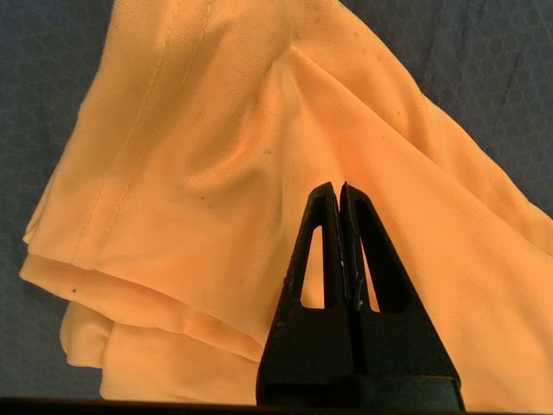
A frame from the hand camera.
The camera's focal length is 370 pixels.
From the spot at column 413, row 326 to the yellow garment near column 193, row 173 it is 0.09 m.
From where the picture was taken, the spot at column 230, row 49 is about 0.12 m away.
A string stretched from the spot at column 479, row 203 to the spot at column 239, row 343 would measure 0.11 m.
The picture puts the spot at column 413, row 326 at a depth of 0.08 m.
The z-distance from the camera to the yellow garment near column 193, row 173 is 0.13 m.
Relative to the camera, the spot at column 402, row 195 sits at a depth of 0.14 m.
Comparing the spot at column 238, row 169 and the spot at column 239, row 343, the smaller distance from the camera belongs to the spot at column 238, row 169.
